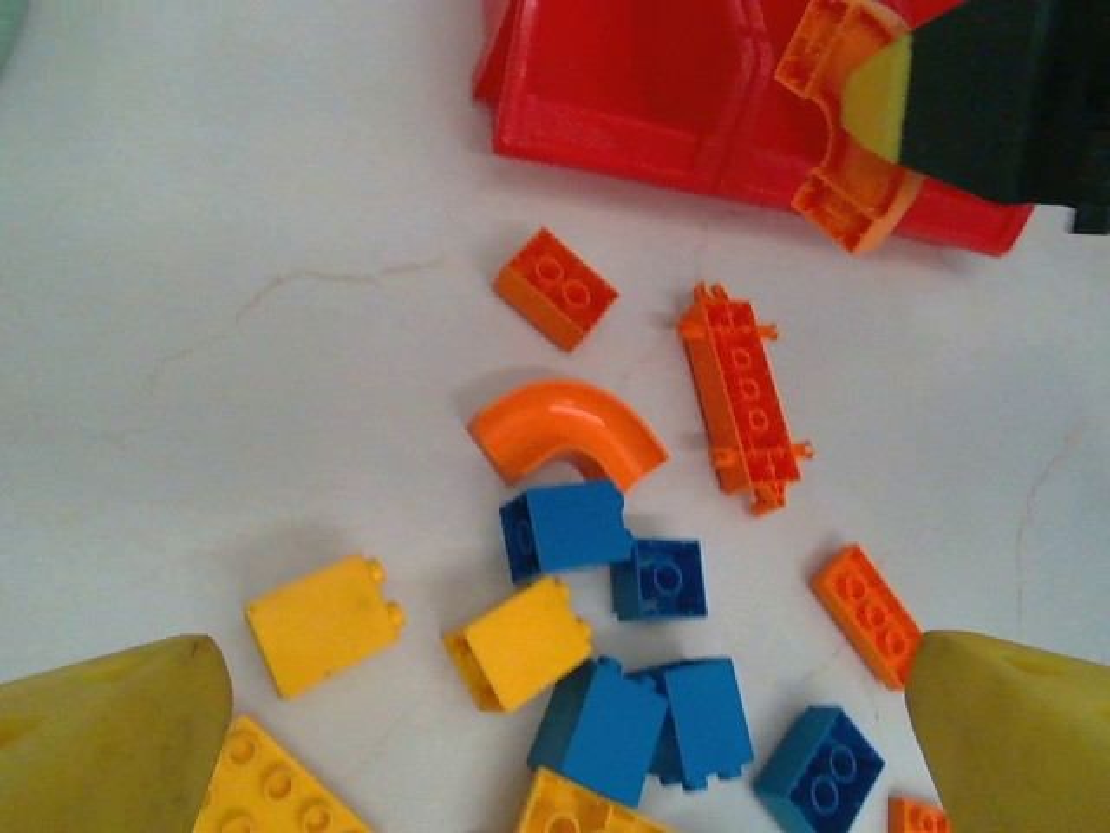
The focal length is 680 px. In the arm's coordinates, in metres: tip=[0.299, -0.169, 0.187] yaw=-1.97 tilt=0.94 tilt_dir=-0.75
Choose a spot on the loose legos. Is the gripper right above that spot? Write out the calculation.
Loose legos: pixel (592, 521)
Spot straight below the gripper: (362, 696)
Gap right in the picture ≈ 0.075 m
Gap up in the picture ≈ 0.062 m
Picture right, in the arm's axes = (cos(yaw), sin(yaw)) = (cos(-1.97), sin(-1.97)) = (-0.389, -0.921)
Picture up, in the arm's axes = (-sin(yaw), cos(yaw)) = (0.921, -0.389)
Move = gap right * picture right + gap up * picture up = 0.075 * (-0.389, -0.921) + 0.062 * (0.921, -0.389) = (0.028, -0.093) m
Target = tip + move = (0.299, -0.169) + (0.028, -0.093) = (0.327, -0.262) m
Distance to move = sqrt(0.028^2 + (-0.093)^2) = 0.097 m
Lined up (within 0.02 m)? 0.097 >= 0.02, so no
